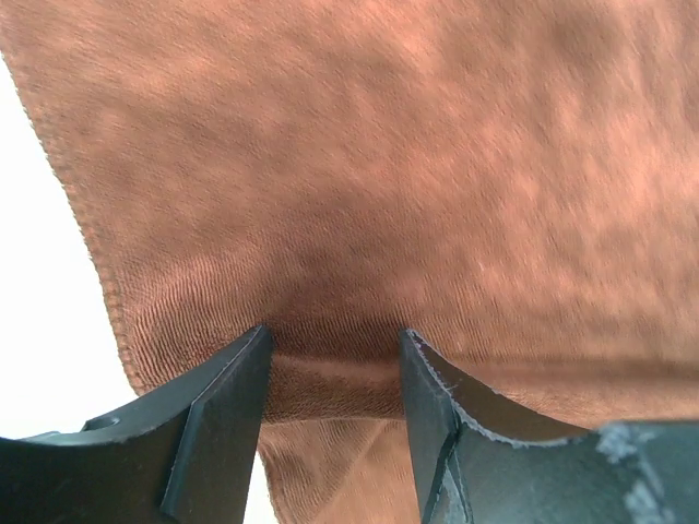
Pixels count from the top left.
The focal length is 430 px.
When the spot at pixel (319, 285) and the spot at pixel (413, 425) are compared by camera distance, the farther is the spot at pixel (319, 285).
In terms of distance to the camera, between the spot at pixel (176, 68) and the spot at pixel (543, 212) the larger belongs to the spot at pixel (543, 212).
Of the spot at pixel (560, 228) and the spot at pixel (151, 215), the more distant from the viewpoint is the spot at pixel (560, 228).
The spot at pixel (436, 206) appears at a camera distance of 14.8 centimeters.
